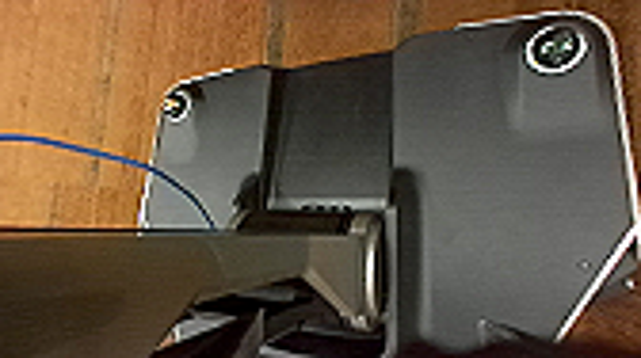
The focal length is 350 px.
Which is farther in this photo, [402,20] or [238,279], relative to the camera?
[402,20]

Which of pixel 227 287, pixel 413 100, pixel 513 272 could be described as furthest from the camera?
pixel 413 100

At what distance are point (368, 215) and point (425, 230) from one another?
7.6 centimetres

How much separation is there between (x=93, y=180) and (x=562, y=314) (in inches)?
48.63

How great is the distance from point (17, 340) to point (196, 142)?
47.2 centimetres

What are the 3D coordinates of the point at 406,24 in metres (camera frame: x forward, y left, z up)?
(0.716, -0.180, 0.321)

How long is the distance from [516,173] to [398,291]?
0.18m

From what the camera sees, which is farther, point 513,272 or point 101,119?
point 101,119

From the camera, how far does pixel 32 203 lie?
1.23 meters

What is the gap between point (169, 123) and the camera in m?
0.58

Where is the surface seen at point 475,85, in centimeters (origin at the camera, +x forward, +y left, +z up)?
(39.5, -17.8, 10.7)

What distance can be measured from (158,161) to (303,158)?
0.849 feet

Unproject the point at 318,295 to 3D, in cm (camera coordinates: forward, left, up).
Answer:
(30.7, 0.1, -10.4)

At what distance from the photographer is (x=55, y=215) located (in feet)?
3.84

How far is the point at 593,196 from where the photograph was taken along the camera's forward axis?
0.34m

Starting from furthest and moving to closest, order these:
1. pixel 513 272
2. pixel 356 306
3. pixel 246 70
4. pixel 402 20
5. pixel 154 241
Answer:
1. pixel 402 20
2. pixel 246 70
3. pixel 513 272
4. pixel 356 306
5. pixel 154 241

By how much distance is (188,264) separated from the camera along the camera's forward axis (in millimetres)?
165

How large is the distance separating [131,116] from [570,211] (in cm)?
109.4

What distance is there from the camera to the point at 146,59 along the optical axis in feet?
3.38

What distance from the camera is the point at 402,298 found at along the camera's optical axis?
358mm

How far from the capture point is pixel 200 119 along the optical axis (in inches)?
22.02

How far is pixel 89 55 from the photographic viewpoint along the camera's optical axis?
115.0 centimetres
